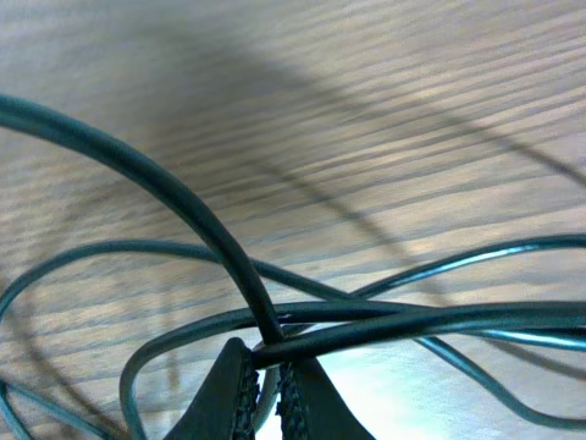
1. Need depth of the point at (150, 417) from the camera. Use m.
0.174
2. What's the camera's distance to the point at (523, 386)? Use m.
0.194
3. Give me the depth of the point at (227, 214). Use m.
0.185
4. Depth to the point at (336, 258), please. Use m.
0.189
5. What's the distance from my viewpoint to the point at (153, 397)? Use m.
0.174
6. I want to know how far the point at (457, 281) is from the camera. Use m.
0.195
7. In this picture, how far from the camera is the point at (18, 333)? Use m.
0.170
